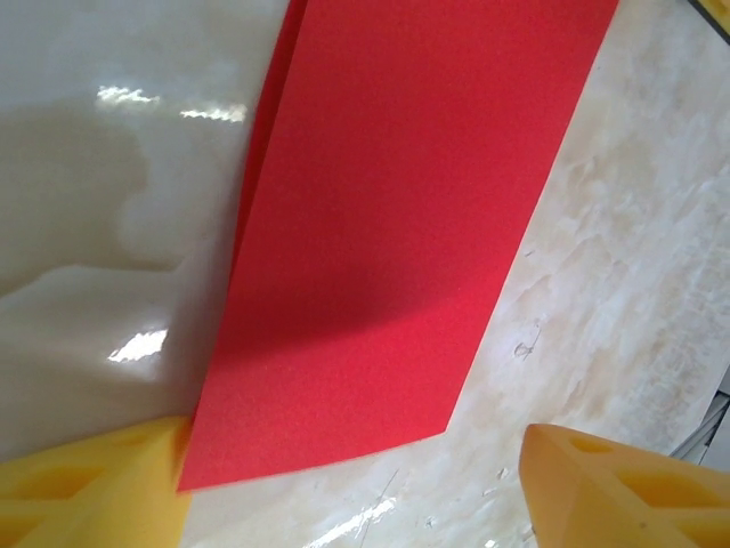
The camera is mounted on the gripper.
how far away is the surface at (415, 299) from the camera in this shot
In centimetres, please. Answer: approx. 12.1 centimetres
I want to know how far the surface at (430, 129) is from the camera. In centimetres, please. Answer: approx. 10.3 centimetres
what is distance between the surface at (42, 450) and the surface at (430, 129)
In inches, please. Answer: approx. 3.9 inches
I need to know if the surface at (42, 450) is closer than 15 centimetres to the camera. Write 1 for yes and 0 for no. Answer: 1
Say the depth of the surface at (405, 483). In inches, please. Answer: approx. 6.2 inches
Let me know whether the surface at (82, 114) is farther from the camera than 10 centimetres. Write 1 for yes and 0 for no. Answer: 0
